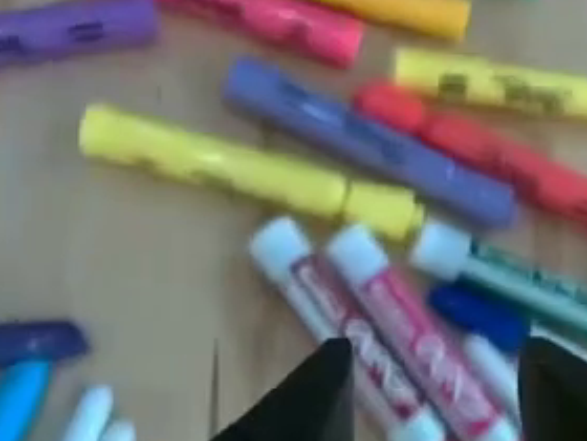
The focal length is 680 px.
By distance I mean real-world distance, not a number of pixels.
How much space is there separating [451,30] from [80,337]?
18.7 cm

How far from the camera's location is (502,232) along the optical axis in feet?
0.852

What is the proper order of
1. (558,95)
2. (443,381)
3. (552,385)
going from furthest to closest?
(558,95) > (443,381) > (552,385)

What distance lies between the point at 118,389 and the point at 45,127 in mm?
100

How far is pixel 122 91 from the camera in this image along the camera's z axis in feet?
0.891

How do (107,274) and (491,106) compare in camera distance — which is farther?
(491,106)

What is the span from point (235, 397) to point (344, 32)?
0.476 ft

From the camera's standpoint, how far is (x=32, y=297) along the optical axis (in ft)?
0.778

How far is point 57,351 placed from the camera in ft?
0.730

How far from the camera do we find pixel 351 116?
0.844ft

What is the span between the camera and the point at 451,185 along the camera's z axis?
0.824 ft

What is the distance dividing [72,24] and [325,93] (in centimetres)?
9.6

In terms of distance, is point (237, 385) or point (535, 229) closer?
point (237, 385)

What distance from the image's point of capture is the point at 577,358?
9.2 centimetres

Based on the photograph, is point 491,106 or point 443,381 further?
point 491,106

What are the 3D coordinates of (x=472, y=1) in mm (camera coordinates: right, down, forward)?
(81, -98, 305)

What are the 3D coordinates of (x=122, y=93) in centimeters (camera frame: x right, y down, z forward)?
(-6.3, -4.7, 27.1)

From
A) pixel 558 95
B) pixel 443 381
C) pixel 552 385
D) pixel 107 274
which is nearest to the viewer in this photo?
pixel 552 385

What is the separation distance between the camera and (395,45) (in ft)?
0.954

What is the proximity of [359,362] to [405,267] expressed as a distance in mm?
41

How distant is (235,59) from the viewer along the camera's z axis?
281 millimetres

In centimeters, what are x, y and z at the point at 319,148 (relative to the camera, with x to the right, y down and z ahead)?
(1.1, -2.8, 26.8)

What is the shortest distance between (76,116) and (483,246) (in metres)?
0.156
